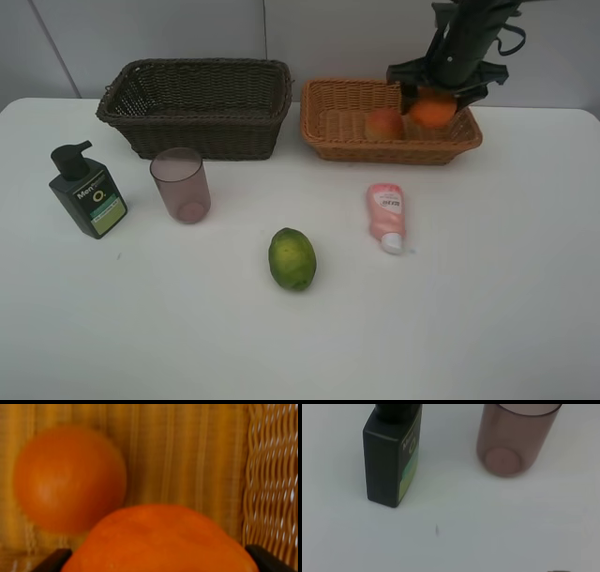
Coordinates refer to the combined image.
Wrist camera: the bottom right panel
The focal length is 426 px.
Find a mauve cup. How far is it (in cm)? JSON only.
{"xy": [517, 421], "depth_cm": 37.8}
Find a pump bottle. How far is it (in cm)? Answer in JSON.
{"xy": [391, 449], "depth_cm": 34.7}
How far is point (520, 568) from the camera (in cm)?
38.6
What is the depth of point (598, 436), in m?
0.493
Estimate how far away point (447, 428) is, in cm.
49.5
